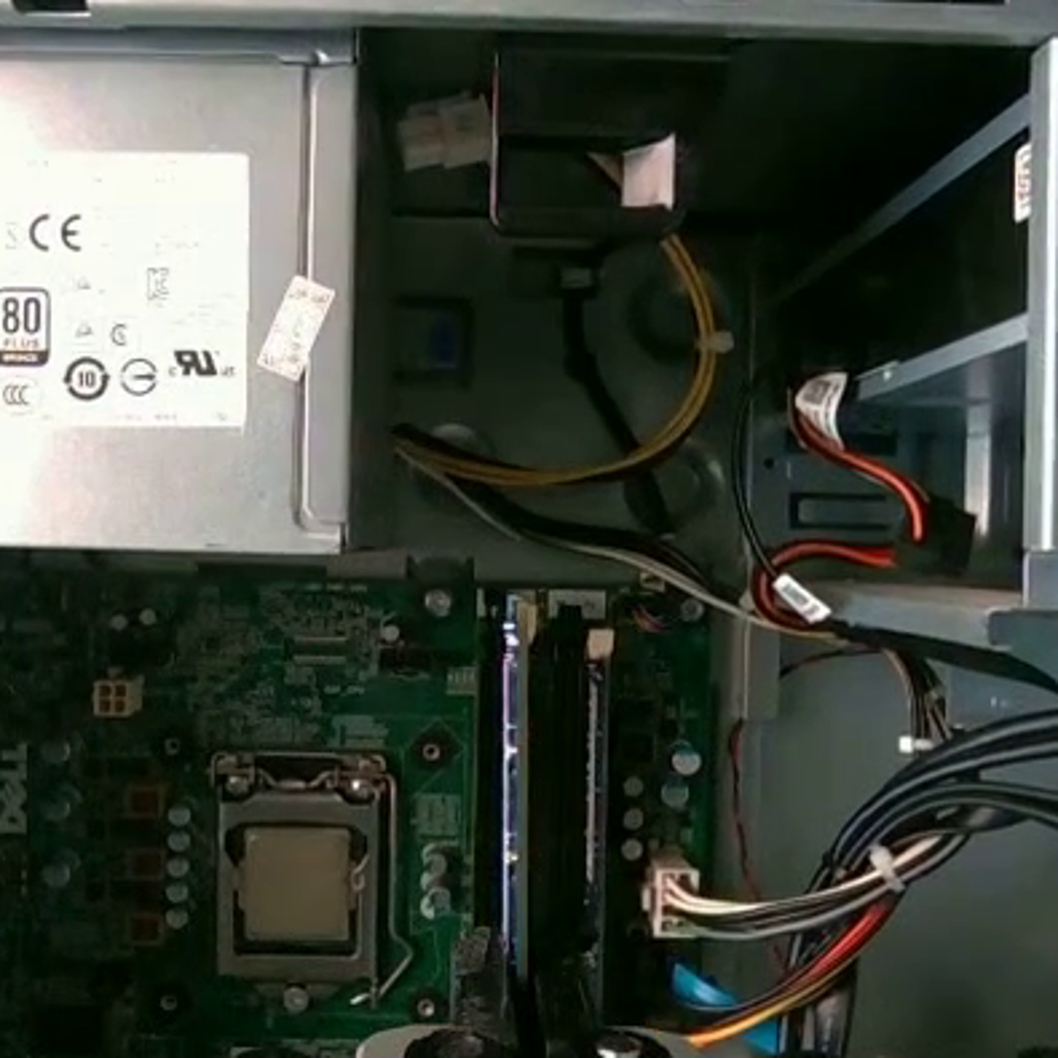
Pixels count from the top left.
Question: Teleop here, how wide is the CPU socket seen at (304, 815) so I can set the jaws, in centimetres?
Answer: 4.7 cm or so.

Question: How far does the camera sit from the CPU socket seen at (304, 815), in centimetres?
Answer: The camera is 30.2 cm from the CPU socket seen at (304, 815).

